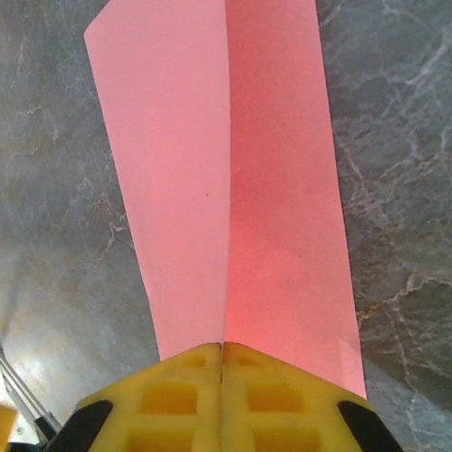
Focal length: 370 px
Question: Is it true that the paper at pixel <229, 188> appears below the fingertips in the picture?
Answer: no

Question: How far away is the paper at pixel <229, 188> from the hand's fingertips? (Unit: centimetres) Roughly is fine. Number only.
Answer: 5

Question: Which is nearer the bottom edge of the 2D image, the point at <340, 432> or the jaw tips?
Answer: the point at <340, 432>

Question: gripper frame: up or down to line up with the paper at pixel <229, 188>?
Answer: up

